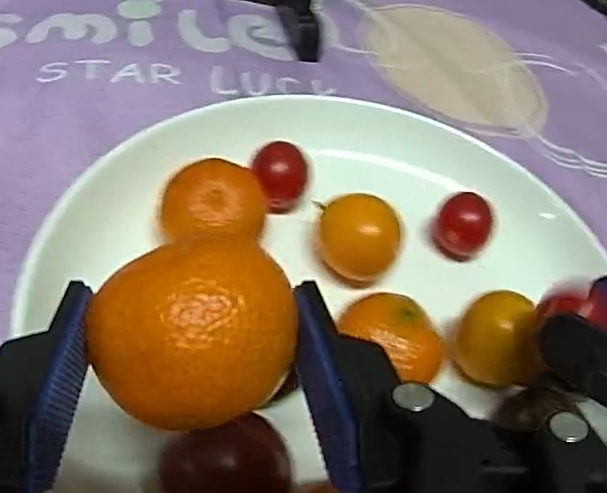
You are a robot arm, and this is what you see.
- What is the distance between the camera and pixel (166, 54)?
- 0.319 m.
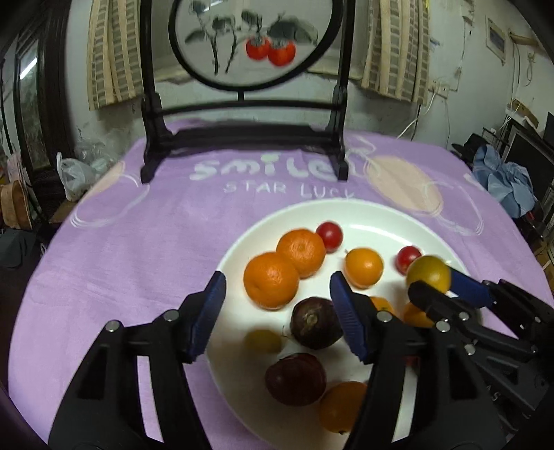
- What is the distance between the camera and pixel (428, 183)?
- 0.327 m.
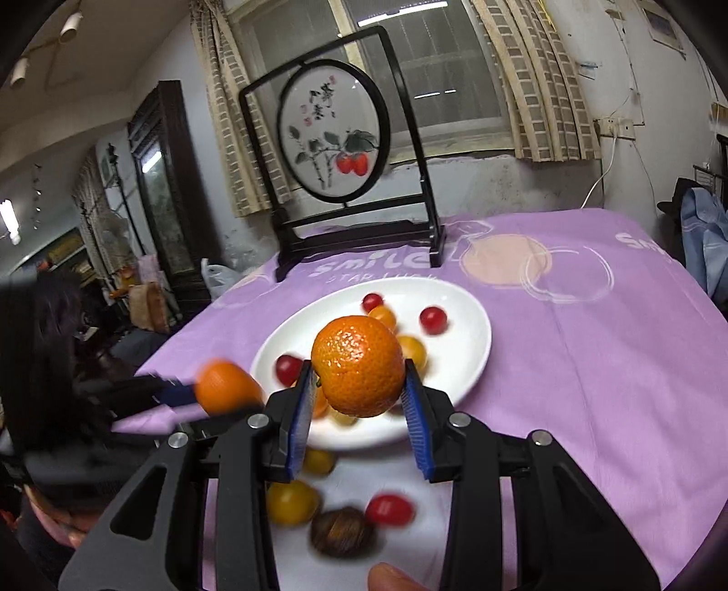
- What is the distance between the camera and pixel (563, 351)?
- 0.219 m.
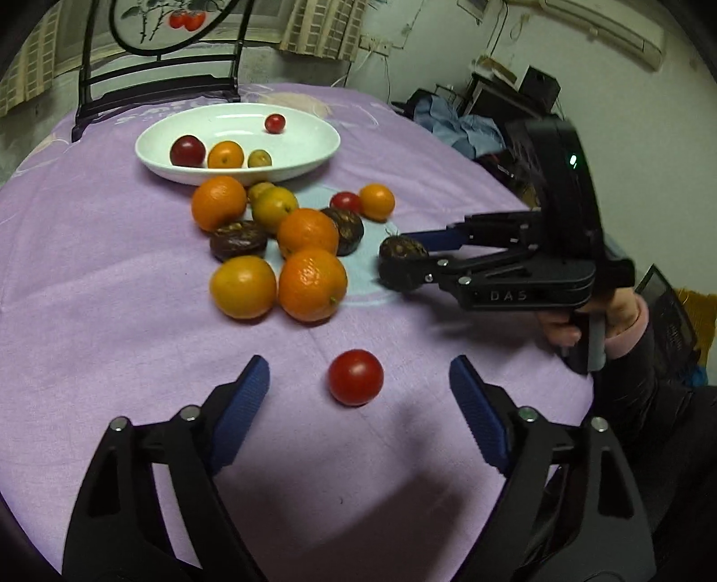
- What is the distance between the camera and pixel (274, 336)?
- 0.154 m.
